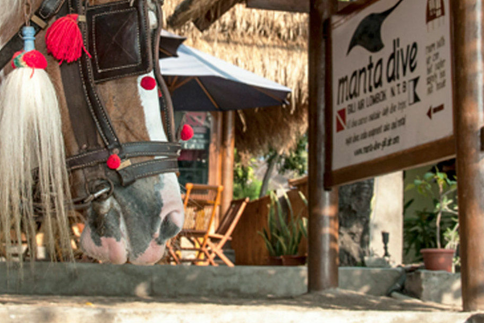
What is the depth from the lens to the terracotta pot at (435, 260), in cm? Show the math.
Edge pixels: (420, 252), (455, 252)
True span across the line of sight: about 27.1 cm
Span in the image = 455 - 420 = 35 px
Focal length: about 830 px
Distance = focal length * true span / span in the image = 830 * 27.1 / 35 = 642.7 cm
